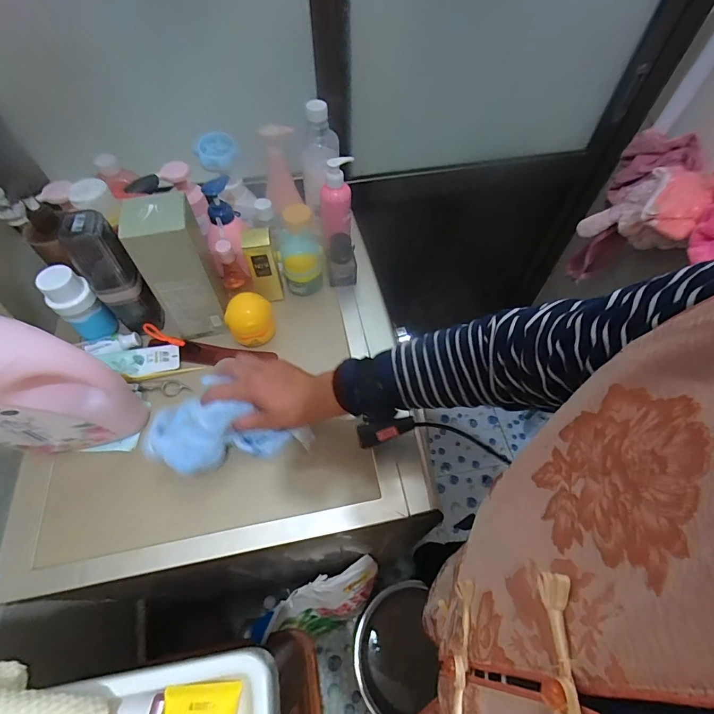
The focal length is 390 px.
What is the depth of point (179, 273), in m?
0.520
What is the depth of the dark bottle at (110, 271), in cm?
55.1
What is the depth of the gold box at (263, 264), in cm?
62.1
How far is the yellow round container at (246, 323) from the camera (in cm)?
60.1
